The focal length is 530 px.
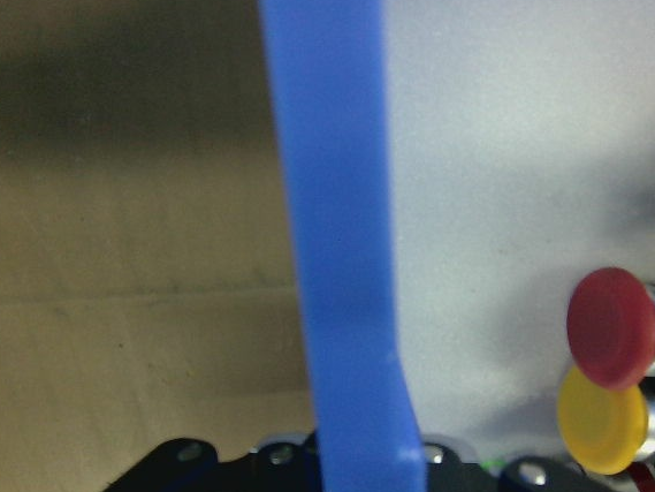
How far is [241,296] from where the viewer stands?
0.27m

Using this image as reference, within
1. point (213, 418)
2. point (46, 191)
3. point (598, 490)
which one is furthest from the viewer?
point (213, 418)

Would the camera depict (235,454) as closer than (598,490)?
No

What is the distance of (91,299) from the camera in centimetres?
27.2

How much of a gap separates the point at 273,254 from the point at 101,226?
8.4 centimetres

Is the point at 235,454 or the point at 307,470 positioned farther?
the point at 235,454

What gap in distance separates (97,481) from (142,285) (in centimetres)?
13.7

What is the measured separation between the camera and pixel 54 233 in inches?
10.13

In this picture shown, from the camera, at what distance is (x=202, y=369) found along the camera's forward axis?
0.953 feet

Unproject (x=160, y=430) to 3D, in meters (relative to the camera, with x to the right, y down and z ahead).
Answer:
(-0.096, 0.106, 0.305)

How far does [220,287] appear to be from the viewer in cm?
27.2

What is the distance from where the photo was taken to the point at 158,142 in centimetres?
24.2

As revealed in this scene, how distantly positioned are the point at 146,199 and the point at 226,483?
6.98 inches

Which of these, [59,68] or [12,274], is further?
[12,274]

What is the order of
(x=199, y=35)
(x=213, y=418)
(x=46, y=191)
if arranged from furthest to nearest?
(x=213, y=418)
(x=46, y=191)
(x=199, y=35)

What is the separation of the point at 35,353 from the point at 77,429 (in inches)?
2.09

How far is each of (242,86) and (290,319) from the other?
120 millimetres

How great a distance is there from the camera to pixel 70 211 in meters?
0.25

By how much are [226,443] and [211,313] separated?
8.6 centimetres

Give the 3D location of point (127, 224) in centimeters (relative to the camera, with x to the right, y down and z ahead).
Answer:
(-9.7, -1.1, 25.7)

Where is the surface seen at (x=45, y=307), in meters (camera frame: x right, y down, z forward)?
(-0.145, 0.031, 0.272)

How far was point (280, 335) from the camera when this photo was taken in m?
0.28

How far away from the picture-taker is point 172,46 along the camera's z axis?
0.23 metres
